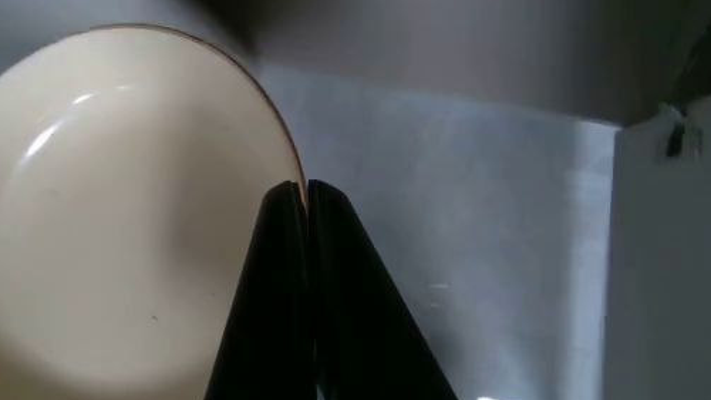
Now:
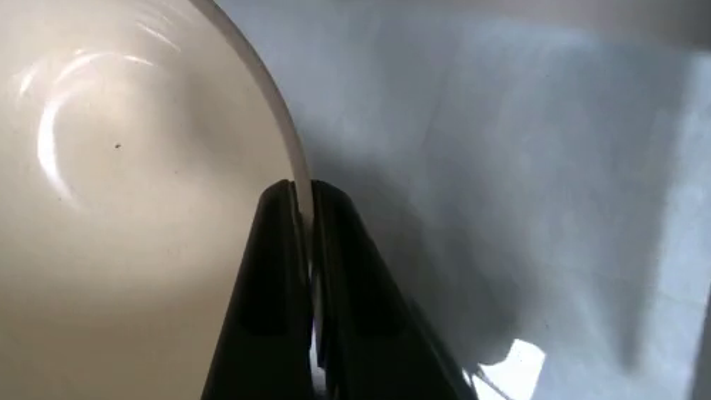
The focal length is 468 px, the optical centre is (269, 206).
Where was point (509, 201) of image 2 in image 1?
[430, 257]
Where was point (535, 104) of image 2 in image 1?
[446, 166]
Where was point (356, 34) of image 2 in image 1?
[284, 104]
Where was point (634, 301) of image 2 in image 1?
[553, 354]
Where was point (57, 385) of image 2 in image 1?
out of view
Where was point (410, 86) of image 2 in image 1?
[334, 150]
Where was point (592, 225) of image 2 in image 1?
[507, 279]
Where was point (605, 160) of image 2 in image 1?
[513, 216]
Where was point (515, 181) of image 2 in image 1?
[433, 238]
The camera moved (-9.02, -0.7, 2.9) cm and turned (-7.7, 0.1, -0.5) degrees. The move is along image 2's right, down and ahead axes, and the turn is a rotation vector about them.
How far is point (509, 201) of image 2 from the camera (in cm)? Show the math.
Same point in image 1: (430, 257)
Lens distortion: small
With the camera's turn undone = (430, 257) rotated by (7.7, -0.1, 0.5) degrees = (428, 195)
Shift in x = 428 − 509 = -81 px
Pixels from centre = 428 − 269 = 159 px
Depth = (focal length × move right − pixels from centre × move ahead) ÷ shift = (468 × (-9.02) − 159 × 2.9) ÷ (-81) = (-4221.36 − 461.1) ÷ (-81) = -4682.46 ÷ (-81) = 57.8 cm
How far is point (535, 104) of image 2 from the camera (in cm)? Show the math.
Same point in image 1: (446, 166)
Lens distortion: small
With the camera's turn undone = (446, 166) rotated by (7.7, -0.1, 0.5) degrees = (449, 103)
Shift in x = 449 − 535 = -86 px
Pixels from centre = 449 − 269 = 180 px
Depth = (focal length × move right − pixels from centre × move ahead) ÷ shift = (468 × (-9.02) − 180 × 2.9) ÷ (-86) = (-4221.36 − 522) ÷ (-86) = -4743.36 ÷ (-86) = 55.2 cm
